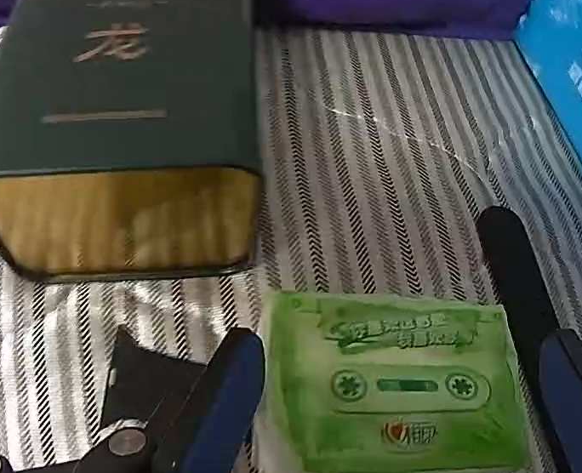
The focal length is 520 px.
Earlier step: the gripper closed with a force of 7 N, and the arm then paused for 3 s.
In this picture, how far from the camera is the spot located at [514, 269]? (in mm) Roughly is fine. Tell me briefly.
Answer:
Around 184mm.
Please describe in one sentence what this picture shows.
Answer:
The picture shows a green pack with a cassette design, a dark green container with a gold-coloured side, and several dark objects resting on a striped cloth, with parts of a gripper visible at the lower edge.
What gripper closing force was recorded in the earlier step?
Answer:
7 N
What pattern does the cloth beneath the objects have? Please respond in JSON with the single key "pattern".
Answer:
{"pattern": "striped"}
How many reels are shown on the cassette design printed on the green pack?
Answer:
Two reels
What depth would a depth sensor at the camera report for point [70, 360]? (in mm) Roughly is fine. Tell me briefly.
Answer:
Looks like 153mm.
